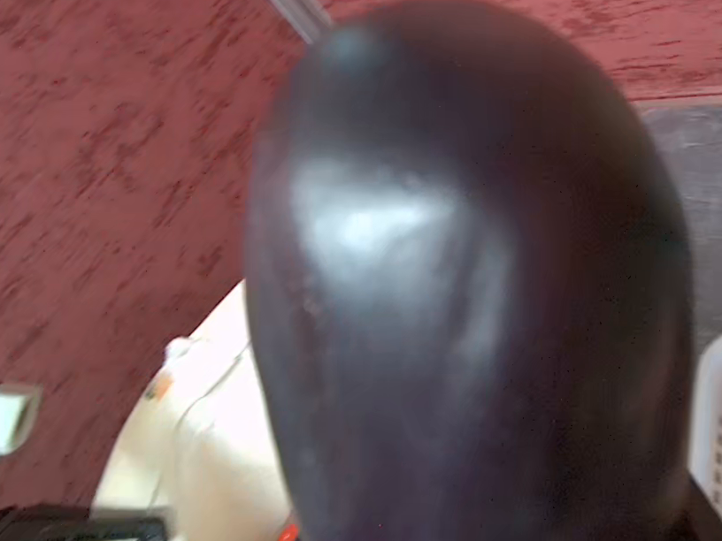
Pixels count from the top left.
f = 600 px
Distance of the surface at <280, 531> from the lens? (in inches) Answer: about 19.8 inches
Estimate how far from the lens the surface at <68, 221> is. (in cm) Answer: about 76.6 centimeters
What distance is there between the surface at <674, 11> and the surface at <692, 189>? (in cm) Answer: about 17.6 centimeters
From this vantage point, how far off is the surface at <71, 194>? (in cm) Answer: about 76.3 centimeters
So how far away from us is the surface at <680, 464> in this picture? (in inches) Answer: about 2.7 inches
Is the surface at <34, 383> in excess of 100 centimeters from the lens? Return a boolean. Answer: false
